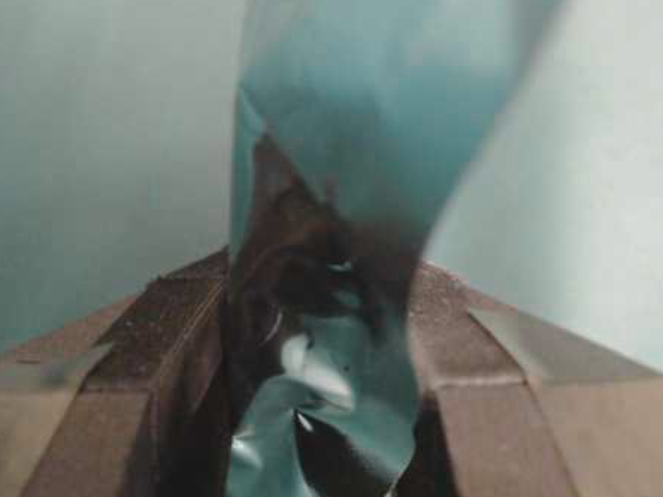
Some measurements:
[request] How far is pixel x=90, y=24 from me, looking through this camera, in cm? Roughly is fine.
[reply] 16 cm
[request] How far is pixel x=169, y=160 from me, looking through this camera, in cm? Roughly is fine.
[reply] 15 cm
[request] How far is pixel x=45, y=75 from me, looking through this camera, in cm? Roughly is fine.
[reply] 16 cm
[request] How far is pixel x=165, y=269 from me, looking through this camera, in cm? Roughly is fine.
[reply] 14 cm
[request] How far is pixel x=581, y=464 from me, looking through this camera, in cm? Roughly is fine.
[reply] 7 cm
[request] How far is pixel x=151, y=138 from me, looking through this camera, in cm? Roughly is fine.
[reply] 15 cm
